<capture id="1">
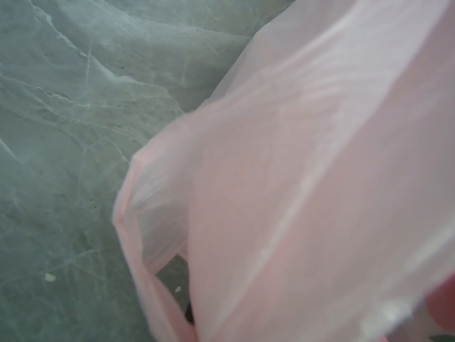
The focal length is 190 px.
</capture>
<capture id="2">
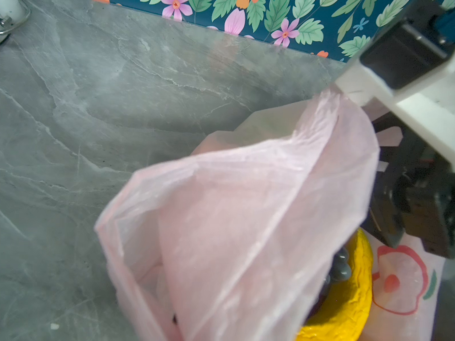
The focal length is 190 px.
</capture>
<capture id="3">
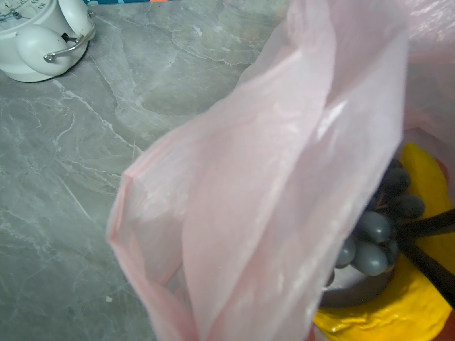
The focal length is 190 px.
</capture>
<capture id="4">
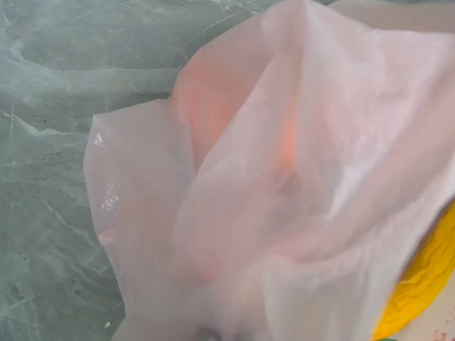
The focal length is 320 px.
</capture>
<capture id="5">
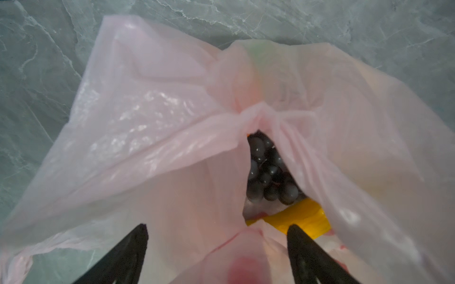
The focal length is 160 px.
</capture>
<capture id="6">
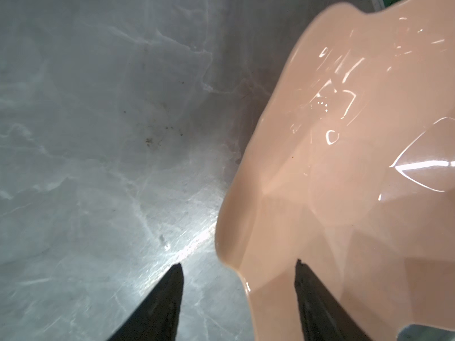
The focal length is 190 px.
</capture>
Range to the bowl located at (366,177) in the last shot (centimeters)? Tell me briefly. About 16.8 centimeters from the camera.
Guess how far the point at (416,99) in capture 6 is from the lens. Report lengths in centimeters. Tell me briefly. Roughly 14.3 centimeters from the viewpoint.
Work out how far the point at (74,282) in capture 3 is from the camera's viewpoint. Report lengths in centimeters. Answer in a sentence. That's 16.0 centimeters.
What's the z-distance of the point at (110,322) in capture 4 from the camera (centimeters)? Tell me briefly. Looks like 21.4 centimeters.
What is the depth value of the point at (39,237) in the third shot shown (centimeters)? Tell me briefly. About 17.5 centimeters.
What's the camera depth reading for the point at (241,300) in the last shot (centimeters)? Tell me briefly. About 18.9 centimeters from the camera.
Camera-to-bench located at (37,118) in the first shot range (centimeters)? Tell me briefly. Depth: 11.3 centimeters.
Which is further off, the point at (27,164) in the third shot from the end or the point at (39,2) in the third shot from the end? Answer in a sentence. That's the point at (39,2) in the third shot from the end.
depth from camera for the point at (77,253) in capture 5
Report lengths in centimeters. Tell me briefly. Maybe 18.1 centimeters.
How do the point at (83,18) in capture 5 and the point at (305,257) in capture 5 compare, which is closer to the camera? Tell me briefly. Looks like the point at (305,257) in capture 5.
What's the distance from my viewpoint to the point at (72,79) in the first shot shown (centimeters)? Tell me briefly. About 12.4 centimeters from the camera.
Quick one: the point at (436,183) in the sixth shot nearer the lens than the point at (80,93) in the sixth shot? No
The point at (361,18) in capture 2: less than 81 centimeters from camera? Yes
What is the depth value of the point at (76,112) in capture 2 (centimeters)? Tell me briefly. Close to 19.2 centimeters.
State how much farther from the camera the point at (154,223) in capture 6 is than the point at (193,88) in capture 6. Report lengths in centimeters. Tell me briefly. About 2.1 centimeters.
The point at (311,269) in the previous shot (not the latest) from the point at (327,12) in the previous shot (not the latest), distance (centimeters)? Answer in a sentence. That's roughly 31.8 centimeters.
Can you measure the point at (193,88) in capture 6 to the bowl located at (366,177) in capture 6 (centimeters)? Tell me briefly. ~16.6 centimeters
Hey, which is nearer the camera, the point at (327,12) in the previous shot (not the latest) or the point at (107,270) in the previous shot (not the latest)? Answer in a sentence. The point at (107,270) in the previous shot (not the latest) is closest.
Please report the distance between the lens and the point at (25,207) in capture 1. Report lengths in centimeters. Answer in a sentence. It's 10.1 centimeters away.
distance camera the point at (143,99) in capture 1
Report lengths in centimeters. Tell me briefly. About 13.2 centimeters from the camera.
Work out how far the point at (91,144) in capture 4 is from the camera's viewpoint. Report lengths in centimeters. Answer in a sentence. It's 23.3 centimeters away.
